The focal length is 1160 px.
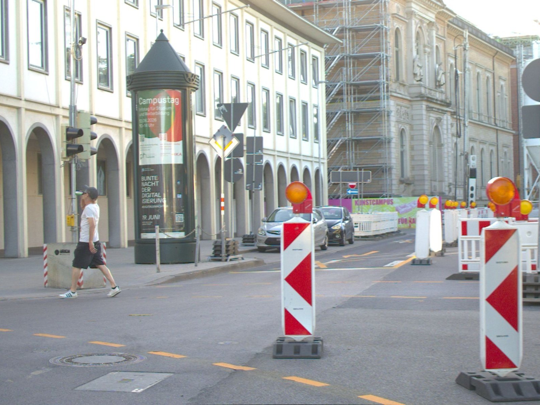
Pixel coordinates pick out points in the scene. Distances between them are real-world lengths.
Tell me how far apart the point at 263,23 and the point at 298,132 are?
7.82 m

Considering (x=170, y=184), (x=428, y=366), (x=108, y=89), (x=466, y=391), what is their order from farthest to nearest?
1. (x=108, y=89)
2. (x=170, y=184)
3. (x=428, y=366)
4. (x=466, y=391)

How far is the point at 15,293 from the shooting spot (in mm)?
18792

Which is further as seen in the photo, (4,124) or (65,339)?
(4,124)

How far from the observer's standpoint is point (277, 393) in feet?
28.1

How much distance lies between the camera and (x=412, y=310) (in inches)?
569

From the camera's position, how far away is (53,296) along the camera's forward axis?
18.3 metres

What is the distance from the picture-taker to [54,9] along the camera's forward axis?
33.6 meters

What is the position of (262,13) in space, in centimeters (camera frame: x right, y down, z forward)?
(-39, -908, 5584)

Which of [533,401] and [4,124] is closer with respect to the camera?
[533,401]

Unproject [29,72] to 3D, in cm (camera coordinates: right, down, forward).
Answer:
(-654, -353, 3158)

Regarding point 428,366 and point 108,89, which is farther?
point 108,89

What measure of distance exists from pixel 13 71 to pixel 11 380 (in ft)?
73.8

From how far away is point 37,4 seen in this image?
3230 centimetres

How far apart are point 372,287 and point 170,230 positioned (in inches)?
357

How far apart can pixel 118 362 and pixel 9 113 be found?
69.9ft

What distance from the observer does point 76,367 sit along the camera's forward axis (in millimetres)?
9952

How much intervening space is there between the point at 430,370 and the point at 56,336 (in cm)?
436

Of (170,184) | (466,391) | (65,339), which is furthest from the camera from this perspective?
(170,184)

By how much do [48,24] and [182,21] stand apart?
11.5 m

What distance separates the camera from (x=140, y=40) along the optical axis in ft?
134

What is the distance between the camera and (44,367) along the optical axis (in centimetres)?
996

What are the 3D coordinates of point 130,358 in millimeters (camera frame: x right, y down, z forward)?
(-1262, 1400, 10448)
